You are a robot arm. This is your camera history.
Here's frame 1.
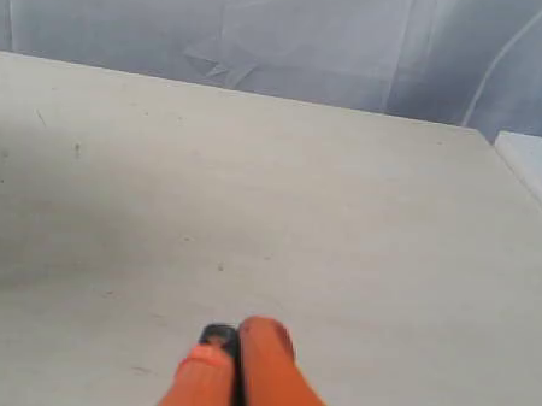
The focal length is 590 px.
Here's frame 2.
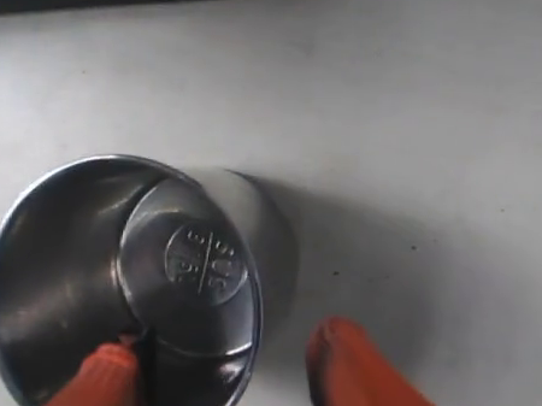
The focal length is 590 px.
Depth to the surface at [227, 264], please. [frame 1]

42.2 centimeters

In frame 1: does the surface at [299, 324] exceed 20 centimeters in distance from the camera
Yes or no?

yes

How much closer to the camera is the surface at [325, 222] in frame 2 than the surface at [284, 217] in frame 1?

26.0 centimeters

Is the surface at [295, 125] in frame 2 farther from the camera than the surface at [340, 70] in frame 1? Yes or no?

no

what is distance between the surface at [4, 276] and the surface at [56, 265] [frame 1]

3.2 centimeters

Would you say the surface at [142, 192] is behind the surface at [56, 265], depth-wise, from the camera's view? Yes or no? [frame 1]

yes

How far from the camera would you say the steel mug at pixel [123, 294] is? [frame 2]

22.2 centimeters

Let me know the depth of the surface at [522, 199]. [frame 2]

21.1 centimeters

